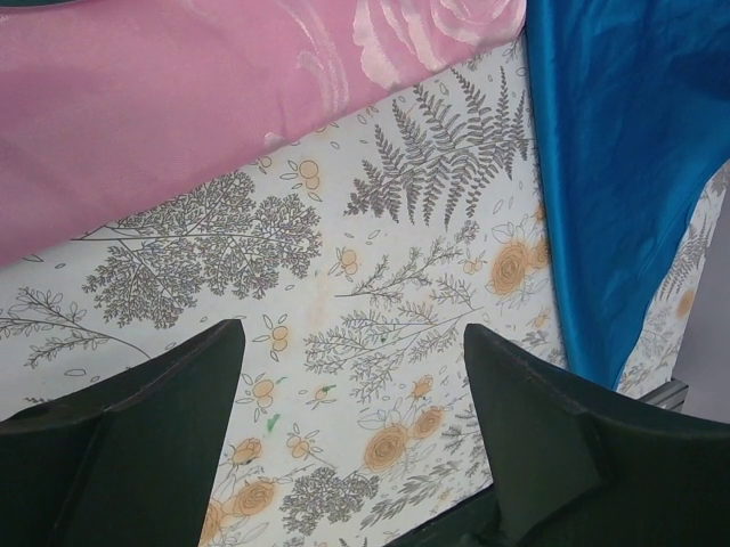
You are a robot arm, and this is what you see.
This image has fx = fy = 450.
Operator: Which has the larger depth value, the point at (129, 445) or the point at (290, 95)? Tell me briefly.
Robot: The point at (290, 95).
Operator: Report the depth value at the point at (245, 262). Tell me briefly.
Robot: 9.5 inches or so.
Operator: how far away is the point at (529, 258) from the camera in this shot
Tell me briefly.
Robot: 14.5 inches from the camera.
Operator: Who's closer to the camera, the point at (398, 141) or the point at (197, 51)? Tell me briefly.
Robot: That's the point at (197, 51).
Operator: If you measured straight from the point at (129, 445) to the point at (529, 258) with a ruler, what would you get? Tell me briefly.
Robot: Somewhere around 13.6 inches.
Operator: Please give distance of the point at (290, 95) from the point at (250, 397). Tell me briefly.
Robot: Around 6.7 inches, point to point.
